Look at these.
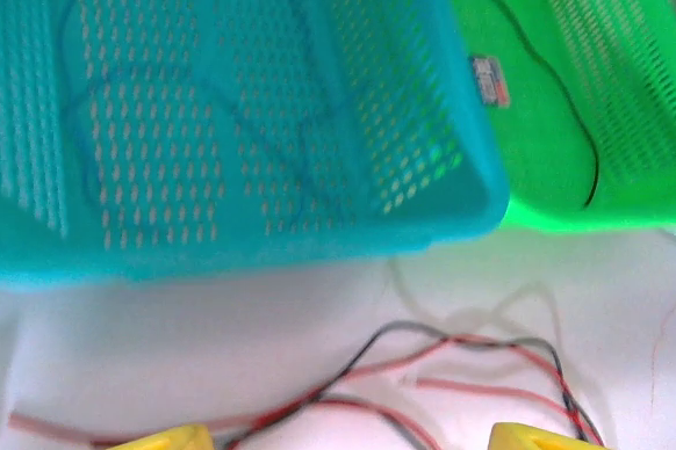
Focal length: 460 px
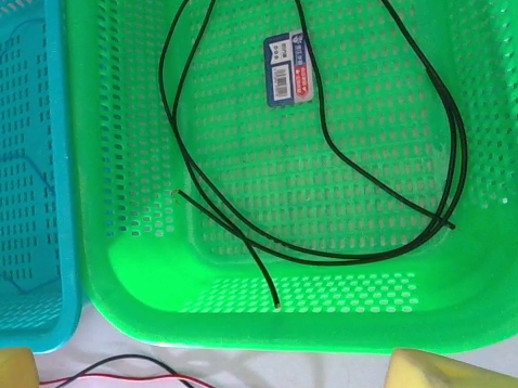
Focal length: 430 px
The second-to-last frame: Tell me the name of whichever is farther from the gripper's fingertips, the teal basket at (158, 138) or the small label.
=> small label
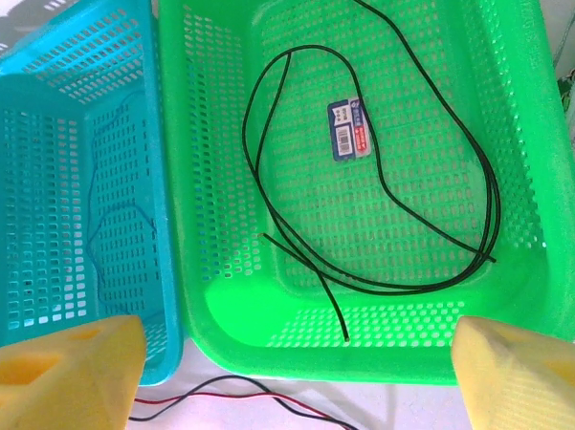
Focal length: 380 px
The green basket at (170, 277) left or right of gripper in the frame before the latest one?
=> left
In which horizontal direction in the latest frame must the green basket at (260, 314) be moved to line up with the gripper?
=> right
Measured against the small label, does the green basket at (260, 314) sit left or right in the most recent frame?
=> left
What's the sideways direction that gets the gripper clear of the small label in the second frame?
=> left
